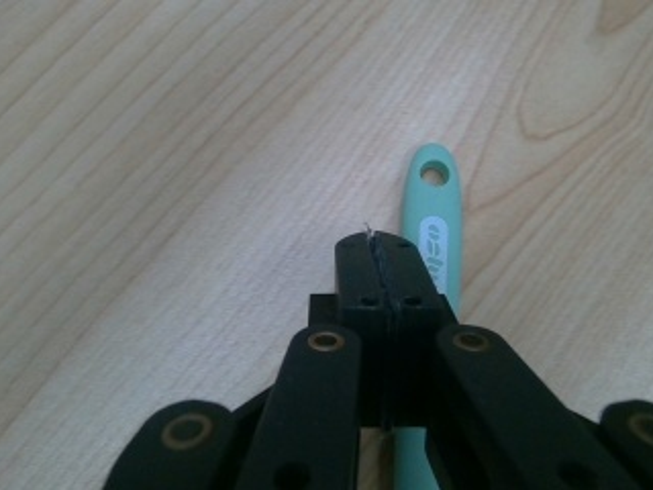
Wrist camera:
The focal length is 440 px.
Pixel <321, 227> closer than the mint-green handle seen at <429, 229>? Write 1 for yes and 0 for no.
0

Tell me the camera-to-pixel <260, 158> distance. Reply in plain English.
In this image, the depth of pixel <260, 158> is roughly 12.5 cm.

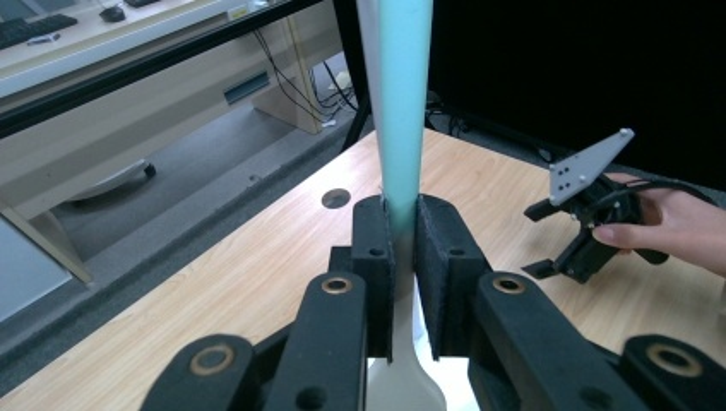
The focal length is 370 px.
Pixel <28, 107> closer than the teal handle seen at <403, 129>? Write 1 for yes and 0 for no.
0

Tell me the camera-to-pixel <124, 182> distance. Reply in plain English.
In this image, the depth of pixel <124, 182> is roughly 169.7 cm.

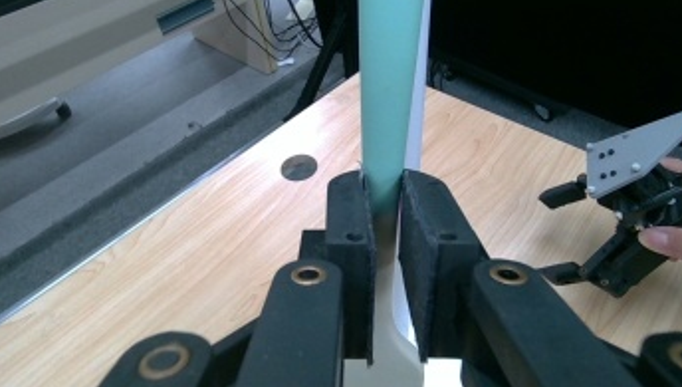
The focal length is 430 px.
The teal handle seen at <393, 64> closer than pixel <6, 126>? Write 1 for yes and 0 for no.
1

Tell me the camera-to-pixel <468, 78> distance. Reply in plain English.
In this image, the depth of pixel <468, 78> is roughly 166.7 cm.

